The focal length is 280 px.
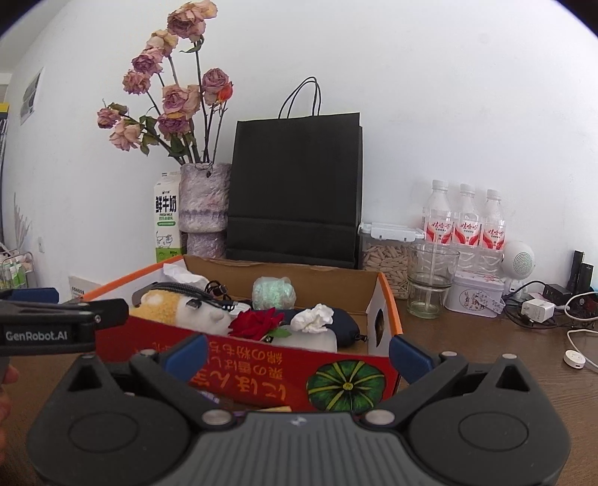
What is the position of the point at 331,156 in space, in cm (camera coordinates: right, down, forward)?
(5.5, -19.7, 45.4)

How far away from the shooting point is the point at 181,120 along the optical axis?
1.415 feet

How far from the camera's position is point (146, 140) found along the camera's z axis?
49.3cm

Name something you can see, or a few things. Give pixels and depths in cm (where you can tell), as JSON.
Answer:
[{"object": "tin", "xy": [477, 297], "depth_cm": 41.1}, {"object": "dark pouch", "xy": [344, 325], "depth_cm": 32.4}, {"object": "seed container", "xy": [385, 250], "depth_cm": 47.0}, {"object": "crumpled white tissue", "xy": [311, 317], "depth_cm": 25.9}, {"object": "glass", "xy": [431, 276]}, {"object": "pale green roll", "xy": [273, 293], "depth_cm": 36.6}]

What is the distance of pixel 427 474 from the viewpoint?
0.037m

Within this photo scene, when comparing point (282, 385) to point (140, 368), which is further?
point (282, 385)

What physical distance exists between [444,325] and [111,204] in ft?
3.325

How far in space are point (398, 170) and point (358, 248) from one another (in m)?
0.199

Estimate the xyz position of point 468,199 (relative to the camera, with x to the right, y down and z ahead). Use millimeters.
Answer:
(337, -142, 469)

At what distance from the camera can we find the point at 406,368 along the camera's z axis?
0.365ft

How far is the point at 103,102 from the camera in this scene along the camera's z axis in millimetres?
706

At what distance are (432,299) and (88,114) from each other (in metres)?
1.302

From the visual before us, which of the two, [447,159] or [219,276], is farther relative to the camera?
[447,159]

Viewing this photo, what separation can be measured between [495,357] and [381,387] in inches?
8.64

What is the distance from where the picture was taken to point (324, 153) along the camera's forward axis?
45.8 cm

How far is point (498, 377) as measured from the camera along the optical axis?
0.065 meters

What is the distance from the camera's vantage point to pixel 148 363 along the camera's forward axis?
0.252 feet

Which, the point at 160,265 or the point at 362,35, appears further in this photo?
the point at 362,35
